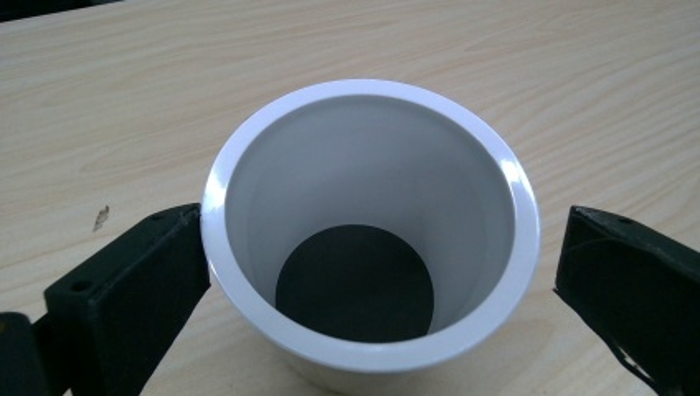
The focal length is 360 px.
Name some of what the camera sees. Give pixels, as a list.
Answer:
- white cup [368,231]

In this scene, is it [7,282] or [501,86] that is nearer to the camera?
[7,282]

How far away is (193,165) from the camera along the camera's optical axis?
21.3 centimetres

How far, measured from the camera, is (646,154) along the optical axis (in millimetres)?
231

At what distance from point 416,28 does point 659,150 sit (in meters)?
0.194

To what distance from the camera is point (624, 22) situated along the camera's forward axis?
312mm

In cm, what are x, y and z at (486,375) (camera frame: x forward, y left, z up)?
(15.8, -6.0, -7.9)

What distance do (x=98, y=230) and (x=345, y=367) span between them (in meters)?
0.175

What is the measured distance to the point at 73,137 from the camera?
0.222 meters

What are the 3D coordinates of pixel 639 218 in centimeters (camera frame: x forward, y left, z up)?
(20.4, -16.6, -1.2)

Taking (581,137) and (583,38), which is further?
(583,38)

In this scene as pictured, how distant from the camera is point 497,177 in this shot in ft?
0.373

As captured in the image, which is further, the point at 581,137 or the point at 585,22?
the point at 585,22

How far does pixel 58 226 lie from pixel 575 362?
26.7 centimetres

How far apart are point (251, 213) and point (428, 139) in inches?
2.35

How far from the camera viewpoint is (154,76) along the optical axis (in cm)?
25.4

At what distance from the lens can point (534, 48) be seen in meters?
0.287

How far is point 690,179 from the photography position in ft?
0.726
